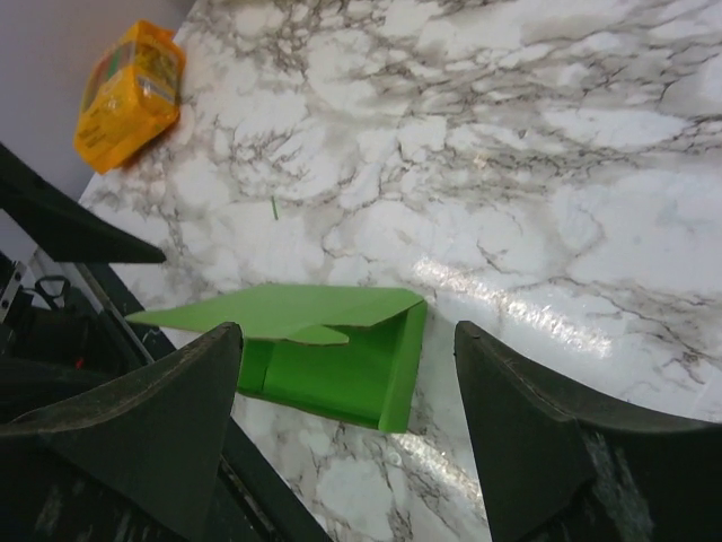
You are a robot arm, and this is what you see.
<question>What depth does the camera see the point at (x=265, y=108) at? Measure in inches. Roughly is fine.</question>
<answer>Roughly 18 inches from the viewpoint.</answer>
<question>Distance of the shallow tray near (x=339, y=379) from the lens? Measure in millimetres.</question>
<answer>295 millimetres or so.</answer>
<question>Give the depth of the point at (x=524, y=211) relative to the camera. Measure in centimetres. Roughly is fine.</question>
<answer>The point at (x=524, y=211) sits about 26 centimetres away.</answer>
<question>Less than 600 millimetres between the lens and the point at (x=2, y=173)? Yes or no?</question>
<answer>yes</answer>
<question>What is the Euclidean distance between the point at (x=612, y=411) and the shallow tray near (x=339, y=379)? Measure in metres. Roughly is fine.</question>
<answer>I get 0.24 metres.</answer>
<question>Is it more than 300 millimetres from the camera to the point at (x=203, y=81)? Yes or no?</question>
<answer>yes</answer>
